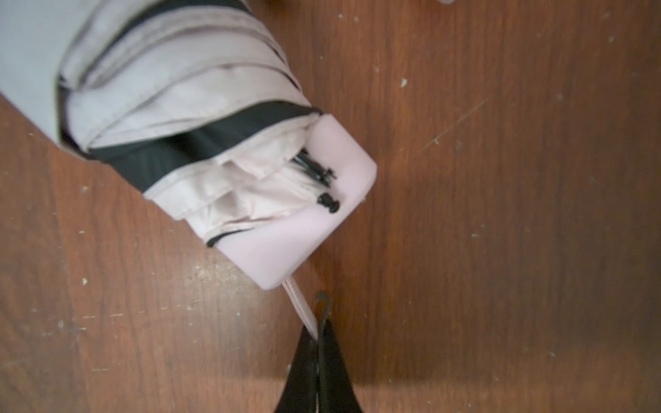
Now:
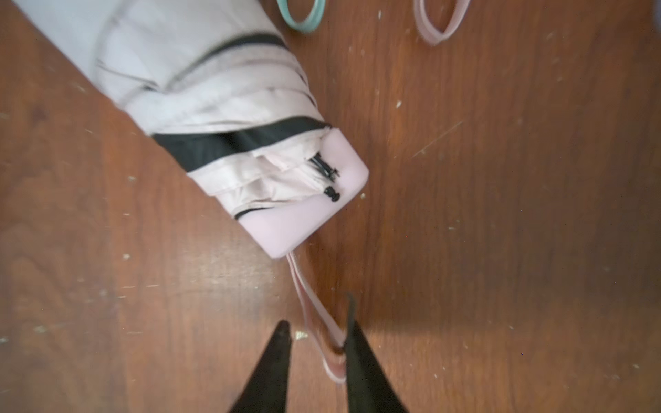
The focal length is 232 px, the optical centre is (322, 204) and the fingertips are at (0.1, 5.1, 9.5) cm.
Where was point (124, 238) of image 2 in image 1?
[80, 260]
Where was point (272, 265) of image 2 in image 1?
[256, 287]
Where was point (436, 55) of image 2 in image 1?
[449, 18]
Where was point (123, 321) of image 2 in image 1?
[86, 356]
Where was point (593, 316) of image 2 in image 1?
[656, 340]
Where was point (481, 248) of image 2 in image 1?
[512, 258]
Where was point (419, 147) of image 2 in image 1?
[432, 136]
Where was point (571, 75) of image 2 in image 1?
[626, 33]
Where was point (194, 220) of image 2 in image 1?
[161, 236]
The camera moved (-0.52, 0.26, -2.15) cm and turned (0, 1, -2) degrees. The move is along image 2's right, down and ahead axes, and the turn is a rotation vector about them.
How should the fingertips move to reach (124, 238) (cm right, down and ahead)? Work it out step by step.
Same point in image 1: (80, 260)
Lens distortion: small
Corrected for the turn = (80, 260) rotated by (0, -1, 2) degrees = (70, 252)
Shift in x = 70 - 124 = -54 px
Pixels from centre = 70 - 322 = -252 px
Depth = (focal length × move right - pixels from centre × move ahead) / shift = (232 × (-0.52) - (-252) × (-2.15)) / (-54) = (-120.64 - 541.8) / (-54) = -662.44 / (-54) = 12.3 cm
Right of the camera = (x - centre x) × depth / focal length = (124 - 322) × 12.3 / 232 = -10.5 cm
Down from the camera = (y - centre y) × depth / focal length = (238 - 204) × 12.3 / 232 = 1.8 cm
Offset = (right, down, depth) - fingertips = (-10.5, 1.8, 12.3) - (0.1, 5.1, 9.5) = (-10.6, -3.3, 2.8) cm
Between the fingers? no
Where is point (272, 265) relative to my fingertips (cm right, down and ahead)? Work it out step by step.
Same point in image 1: (256, 287)
Lens distortion: small
Corrected for the turn = (256, 287) rotated by (0, -1, 2) degrees = (249, 285)
Shift in x = 249 - 272 = -23 px
Pixels from centre = 249 - 322 = -73 px
Depth = (focal length × move right - pixels from centre × move ahead) / shift = (232 × (-0.52) - (-73) × (-2.15)) / (-23) = (-120.64 - 156.95) / (-23) = -277.59 / (-23) = 12.1 cm
Right of the camera ≈ -2.6 cm
Down from the camera ≈ 3.0 cm
Offset = (right, down, depth) - fingertips = (-2.6, 3.0, 12.1) - (0.1, 5.1, 9.5) = (-2.7, -2.1, 2.6) cm
Between the fingers? no
